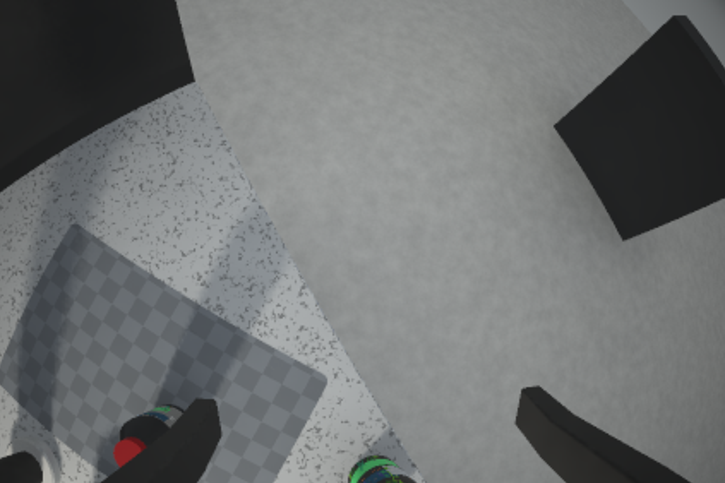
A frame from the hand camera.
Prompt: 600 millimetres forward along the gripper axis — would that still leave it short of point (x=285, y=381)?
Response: no

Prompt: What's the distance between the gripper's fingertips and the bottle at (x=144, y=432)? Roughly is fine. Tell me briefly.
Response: roughly 282 millimetres

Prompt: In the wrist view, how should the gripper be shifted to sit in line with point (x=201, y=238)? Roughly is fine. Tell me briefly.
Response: The move is 184 millimetres to the left and 23 millimetres up.

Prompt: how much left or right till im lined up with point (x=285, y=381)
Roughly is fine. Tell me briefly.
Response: About 74 millimetres to the left.

